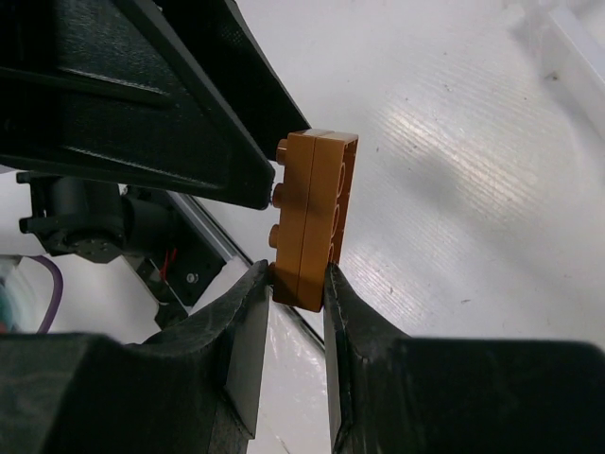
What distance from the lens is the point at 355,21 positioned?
0.369 metres

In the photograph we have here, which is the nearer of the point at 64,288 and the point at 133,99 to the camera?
the point at 133,99

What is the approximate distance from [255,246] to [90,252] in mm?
158

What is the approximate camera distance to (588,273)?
0.815 feet

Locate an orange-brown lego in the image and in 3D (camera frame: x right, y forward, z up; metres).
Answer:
[317,213], at (0.003, 0.130, 0.004)

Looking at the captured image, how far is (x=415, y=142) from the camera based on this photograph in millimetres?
321

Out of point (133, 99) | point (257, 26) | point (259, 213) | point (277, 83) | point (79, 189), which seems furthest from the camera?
point (257, 26)

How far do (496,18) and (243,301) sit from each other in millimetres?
326

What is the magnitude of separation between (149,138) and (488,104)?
279 millimetres

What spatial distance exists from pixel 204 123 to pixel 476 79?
10.94 inches

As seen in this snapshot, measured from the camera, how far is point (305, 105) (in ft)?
1.258

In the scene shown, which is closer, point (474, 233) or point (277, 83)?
point (277, 83)

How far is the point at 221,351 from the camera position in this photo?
72 millimetres

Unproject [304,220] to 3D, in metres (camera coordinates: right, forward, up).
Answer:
(-0.002, 0.132, 0.001)

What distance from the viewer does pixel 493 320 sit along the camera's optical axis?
0.272 meters

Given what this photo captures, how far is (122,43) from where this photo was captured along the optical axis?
95mm

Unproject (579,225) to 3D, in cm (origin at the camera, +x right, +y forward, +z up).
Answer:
(18.7, 25.4, 0.0)

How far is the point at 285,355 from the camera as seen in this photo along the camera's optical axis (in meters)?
0.350
